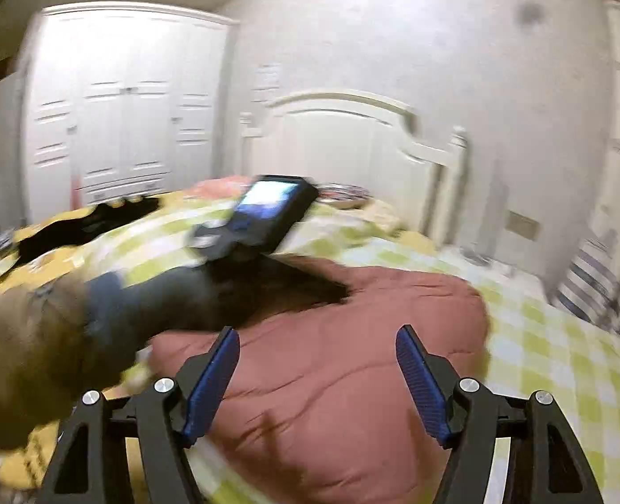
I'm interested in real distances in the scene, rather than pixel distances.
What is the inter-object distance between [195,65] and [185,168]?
0.913 meters

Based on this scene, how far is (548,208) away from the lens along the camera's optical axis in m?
0.827

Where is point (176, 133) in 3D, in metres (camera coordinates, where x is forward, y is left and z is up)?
(1.910, 1.102, 0.976)

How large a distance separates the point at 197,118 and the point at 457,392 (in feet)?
8.023

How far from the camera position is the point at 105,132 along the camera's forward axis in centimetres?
148.6

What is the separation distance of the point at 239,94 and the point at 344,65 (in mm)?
993

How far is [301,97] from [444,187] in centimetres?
99.9

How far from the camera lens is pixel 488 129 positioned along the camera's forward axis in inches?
36.71

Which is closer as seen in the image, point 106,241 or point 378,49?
point 106,241

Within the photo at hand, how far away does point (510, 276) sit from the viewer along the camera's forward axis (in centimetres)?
88.8

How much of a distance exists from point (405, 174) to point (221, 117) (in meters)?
1.720

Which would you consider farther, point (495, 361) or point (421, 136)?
point (421, 136)

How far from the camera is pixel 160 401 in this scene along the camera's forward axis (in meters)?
0.066

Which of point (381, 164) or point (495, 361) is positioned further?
point (381, 164)

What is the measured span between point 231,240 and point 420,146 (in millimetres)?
1167

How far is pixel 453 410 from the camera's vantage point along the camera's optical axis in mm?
66

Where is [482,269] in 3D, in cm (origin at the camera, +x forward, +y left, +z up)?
(92.6, -67.9, -6.5)

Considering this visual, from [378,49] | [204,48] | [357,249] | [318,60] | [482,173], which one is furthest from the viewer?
[204,48]

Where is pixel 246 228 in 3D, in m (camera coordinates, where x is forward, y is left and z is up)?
(0.241, 0.057, 0.021)

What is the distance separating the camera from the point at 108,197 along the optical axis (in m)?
1.693

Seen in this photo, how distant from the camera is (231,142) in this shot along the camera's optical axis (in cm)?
207.4

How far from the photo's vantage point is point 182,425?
6.1 cm

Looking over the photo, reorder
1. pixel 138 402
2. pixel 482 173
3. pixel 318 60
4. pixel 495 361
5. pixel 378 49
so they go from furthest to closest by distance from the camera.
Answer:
pixel 318 60, pixel 378 49, pixel 482 173, pixel 495 361, pixel 138 402
